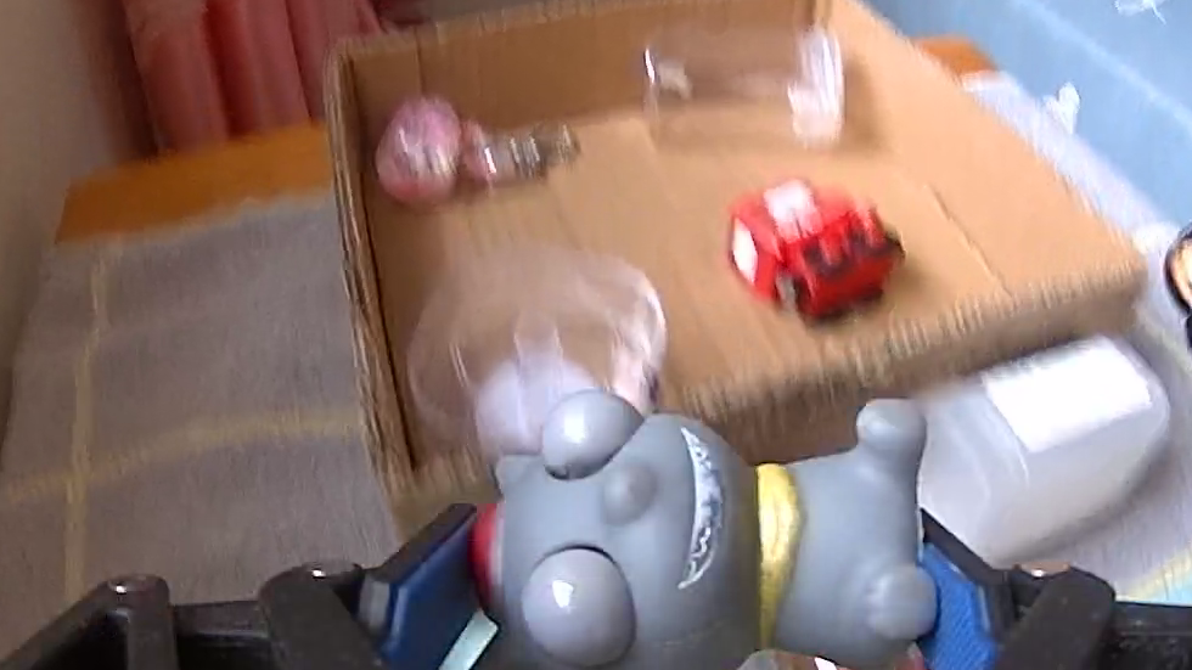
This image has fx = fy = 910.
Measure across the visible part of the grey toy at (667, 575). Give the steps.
Physical span ≈ 6.4 cm
Opposite edges: (473, 570), (933, 584)
Apparent span = √((933 - 473)² + (584 - 570)²) = 460 px
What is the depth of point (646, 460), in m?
0.121
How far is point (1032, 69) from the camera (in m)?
0.940
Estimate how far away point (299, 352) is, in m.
0.327
